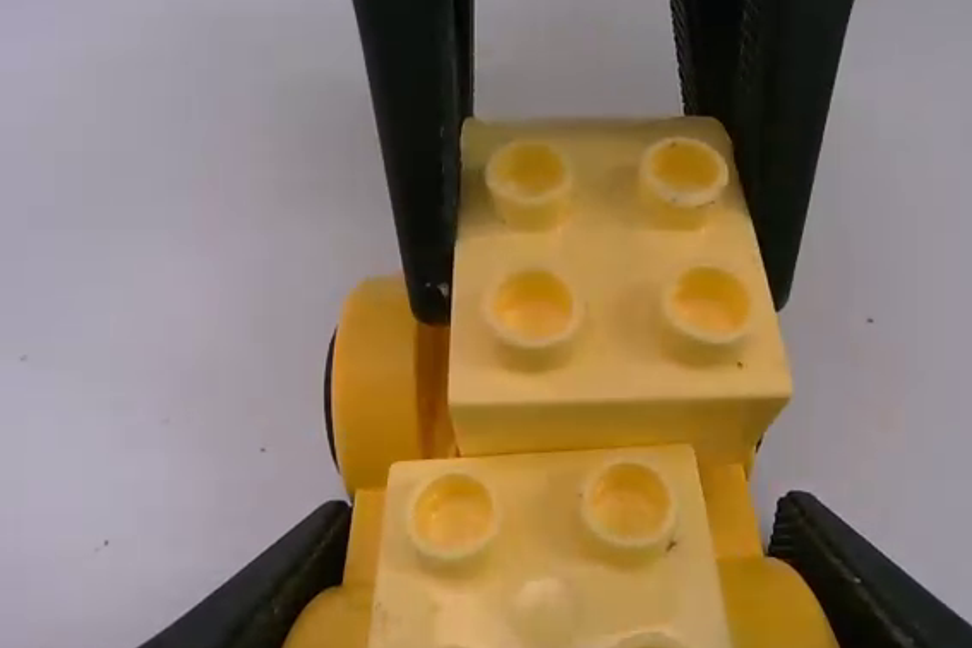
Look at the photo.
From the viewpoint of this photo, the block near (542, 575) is 2 inches away.
